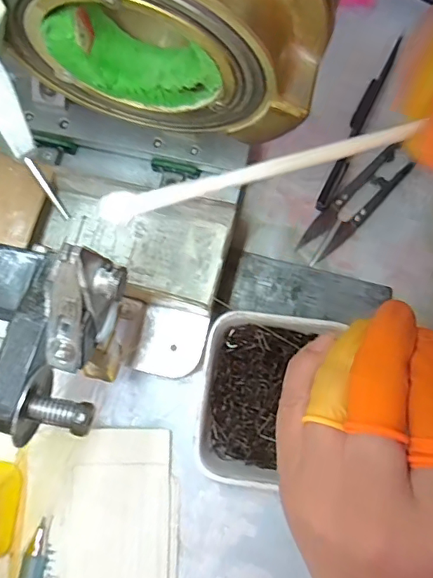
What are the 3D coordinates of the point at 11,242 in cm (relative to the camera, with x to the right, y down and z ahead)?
(-9.5, -2.4, 24.0)

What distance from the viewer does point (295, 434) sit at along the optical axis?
187mm

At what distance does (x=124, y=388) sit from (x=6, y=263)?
5.25 inches

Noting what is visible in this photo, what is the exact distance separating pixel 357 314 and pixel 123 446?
144 millimetres

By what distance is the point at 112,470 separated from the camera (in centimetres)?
28.0

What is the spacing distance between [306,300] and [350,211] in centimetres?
5.9

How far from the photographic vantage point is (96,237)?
0.916 ft

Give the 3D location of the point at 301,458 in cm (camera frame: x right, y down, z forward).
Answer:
(2.9, 5.5, 18.3)

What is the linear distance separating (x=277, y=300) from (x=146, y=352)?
3.05 inches

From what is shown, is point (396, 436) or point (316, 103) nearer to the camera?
point (396, 436)

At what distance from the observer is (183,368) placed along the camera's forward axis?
272mm

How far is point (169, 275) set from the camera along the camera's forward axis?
27.5 cm

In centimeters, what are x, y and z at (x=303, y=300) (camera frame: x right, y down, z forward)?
(5.0, 0.4, 29.1)

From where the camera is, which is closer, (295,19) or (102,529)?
(295,19)

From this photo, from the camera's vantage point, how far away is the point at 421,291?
29.1cm

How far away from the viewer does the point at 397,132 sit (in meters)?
0.142

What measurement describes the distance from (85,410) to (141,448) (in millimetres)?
124

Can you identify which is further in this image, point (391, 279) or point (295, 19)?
point (391, 279)

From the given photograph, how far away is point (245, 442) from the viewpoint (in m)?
0.268

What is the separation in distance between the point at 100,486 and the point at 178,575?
57 mm

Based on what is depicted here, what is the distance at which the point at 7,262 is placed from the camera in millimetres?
174
